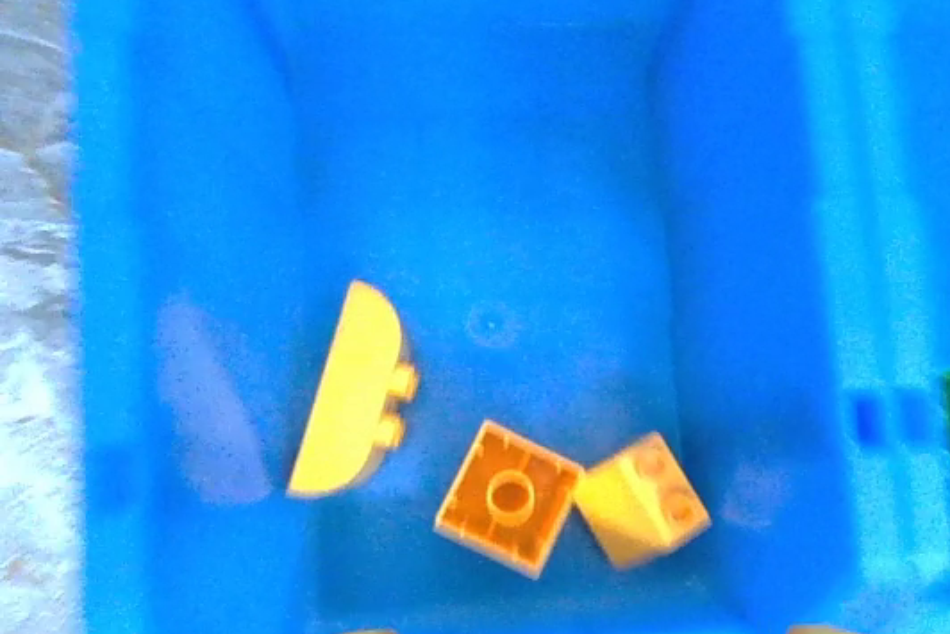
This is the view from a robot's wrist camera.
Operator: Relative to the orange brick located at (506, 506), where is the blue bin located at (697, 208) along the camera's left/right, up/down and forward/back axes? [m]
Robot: 0.058 metres to the right; 0.091 metres up; 0.018 metres forward
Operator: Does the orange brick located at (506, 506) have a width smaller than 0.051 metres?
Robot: yes
